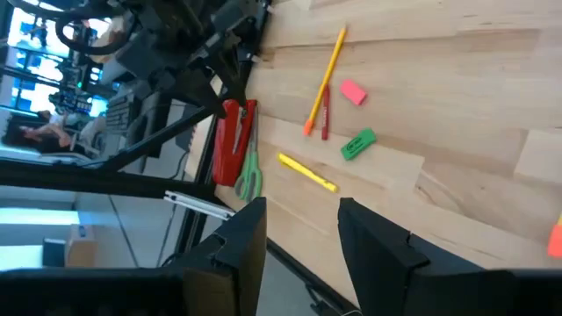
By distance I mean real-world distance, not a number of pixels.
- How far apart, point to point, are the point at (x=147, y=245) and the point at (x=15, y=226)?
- Around 3.775m.
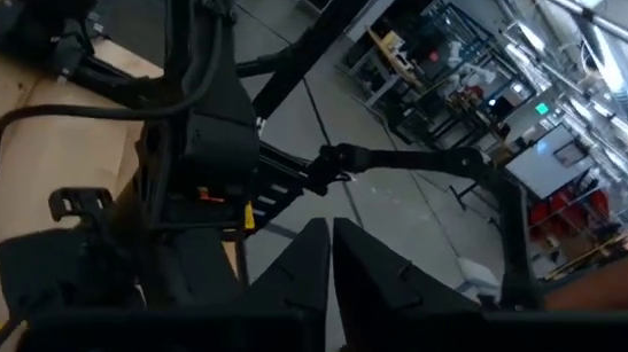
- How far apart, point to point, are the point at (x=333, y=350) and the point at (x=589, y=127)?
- Around 4.790m.
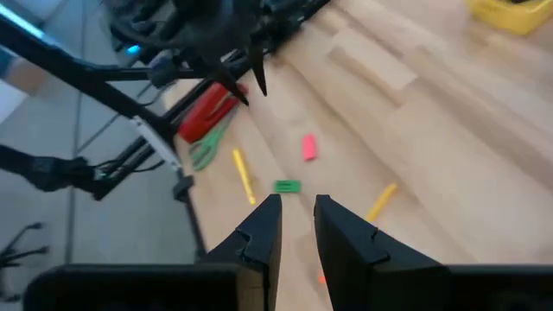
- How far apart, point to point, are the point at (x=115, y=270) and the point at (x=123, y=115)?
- Around 0.667m.
